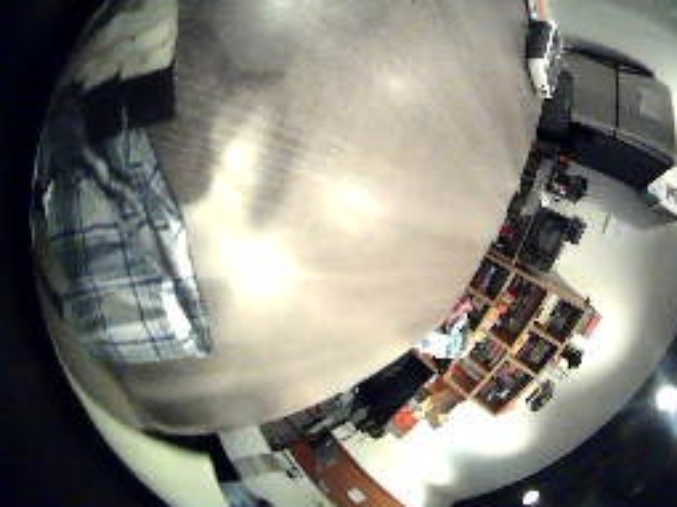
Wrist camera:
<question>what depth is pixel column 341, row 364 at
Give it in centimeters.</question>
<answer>~29.7 cm</answer>
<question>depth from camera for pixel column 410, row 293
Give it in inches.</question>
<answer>~11.6 in</answer>
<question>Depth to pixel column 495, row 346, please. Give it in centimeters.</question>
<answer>~152.7 cm</answer>
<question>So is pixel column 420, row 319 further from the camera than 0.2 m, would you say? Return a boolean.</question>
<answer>True</answer>
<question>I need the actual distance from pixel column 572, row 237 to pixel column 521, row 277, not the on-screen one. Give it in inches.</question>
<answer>~24.1 in</answer>
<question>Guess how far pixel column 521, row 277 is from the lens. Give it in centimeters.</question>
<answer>~138.3 cm</answer>
